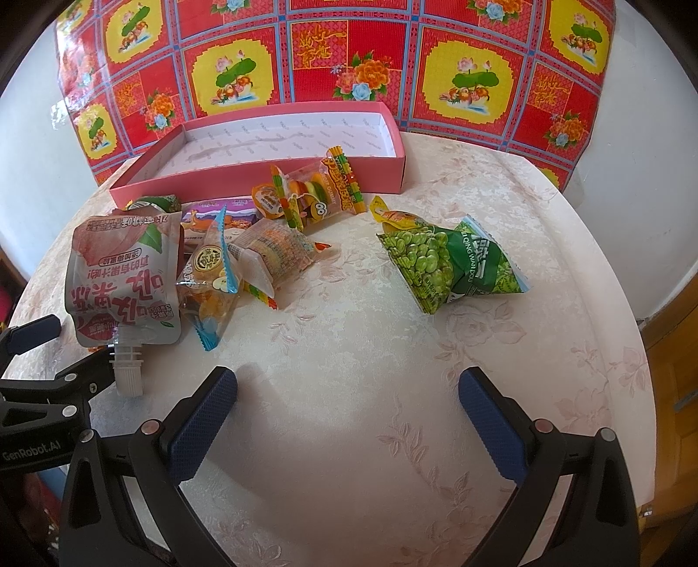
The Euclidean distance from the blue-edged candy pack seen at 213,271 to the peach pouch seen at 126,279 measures 5 cm.
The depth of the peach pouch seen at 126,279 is 10 cm.
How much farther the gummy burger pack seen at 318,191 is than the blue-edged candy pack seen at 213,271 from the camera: 5 cm.
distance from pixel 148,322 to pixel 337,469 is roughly 11 cm
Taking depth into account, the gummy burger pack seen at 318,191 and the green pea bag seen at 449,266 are 9 cm apart.
